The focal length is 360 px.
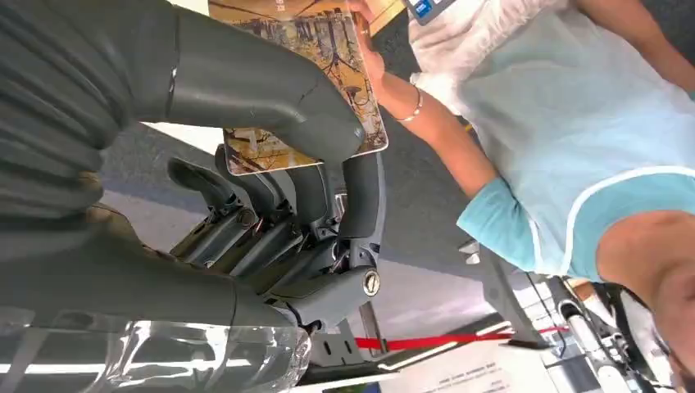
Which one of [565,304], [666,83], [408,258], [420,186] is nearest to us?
[666,83]

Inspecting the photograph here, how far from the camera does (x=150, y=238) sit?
1.95 metres

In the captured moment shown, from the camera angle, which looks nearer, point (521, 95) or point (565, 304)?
point (521, 95)

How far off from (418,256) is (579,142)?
2.76 m

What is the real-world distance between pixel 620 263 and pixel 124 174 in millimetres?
1728

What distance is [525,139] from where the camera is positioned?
0.59m

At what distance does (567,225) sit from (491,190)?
12.8 centimetres

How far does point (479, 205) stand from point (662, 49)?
0.38 m

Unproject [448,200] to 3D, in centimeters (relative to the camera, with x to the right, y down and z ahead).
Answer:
(71.1, 0.7, 250.0)

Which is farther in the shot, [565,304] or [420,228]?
[420,228]

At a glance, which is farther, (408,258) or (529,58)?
(408,258)

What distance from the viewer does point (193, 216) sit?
189.7 centimetres

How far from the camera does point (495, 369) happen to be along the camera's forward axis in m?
6.10

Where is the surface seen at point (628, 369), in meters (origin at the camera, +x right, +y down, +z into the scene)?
(1.201, 0.732, 1.504)

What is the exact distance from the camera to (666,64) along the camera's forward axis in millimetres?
555

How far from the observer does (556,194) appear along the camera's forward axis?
55.4cm

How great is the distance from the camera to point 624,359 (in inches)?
60.56

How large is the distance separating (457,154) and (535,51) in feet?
0.75

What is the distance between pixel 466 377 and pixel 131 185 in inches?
252.37

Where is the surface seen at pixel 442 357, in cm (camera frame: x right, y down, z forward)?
(173.9, 292.1, 650.4)

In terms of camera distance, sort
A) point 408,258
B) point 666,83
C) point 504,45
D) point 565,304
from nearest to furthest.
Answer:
1. point 666,83
2. point 504,45
3. point 565,304
4. point 408,258

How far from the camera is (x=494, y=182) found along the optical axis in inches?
24.46

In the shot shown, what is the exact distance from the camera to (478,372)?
617.6 centimetres
